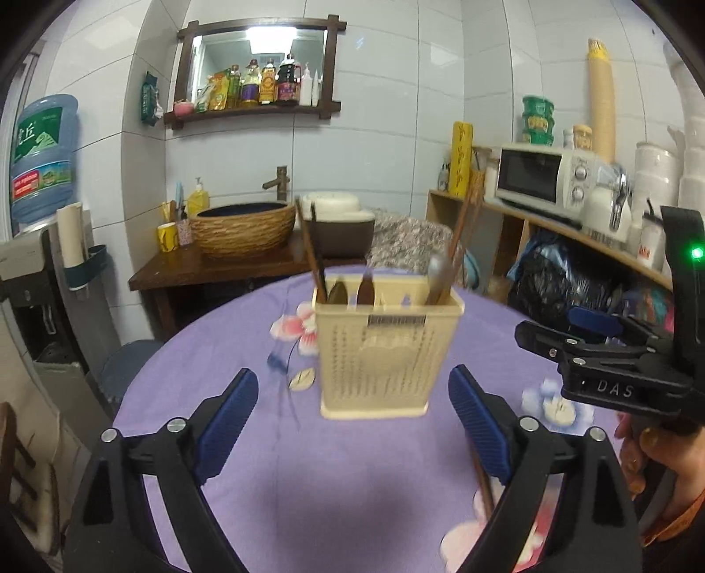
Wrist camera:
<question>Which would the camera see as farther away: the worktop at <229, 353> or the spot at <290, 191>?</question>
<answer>spot at <290, 191></answer>
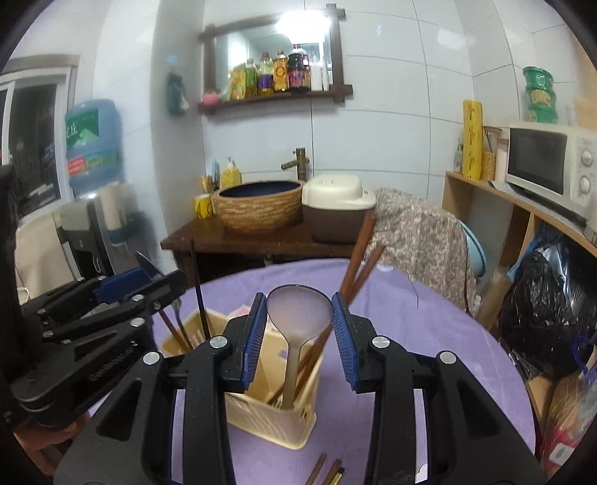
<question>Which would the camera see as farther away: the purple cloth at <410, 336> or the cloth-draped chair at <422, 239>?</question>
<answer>cloth-draped chair</answer>
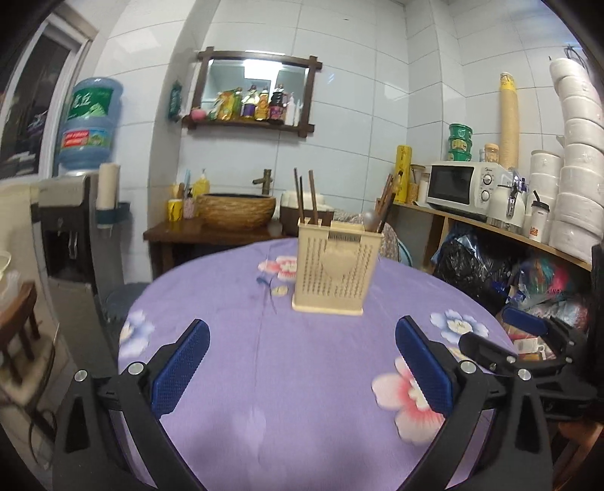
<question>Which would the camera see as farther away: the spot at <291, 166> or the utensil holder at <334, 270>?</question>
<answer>spot at <291, 166></answer>
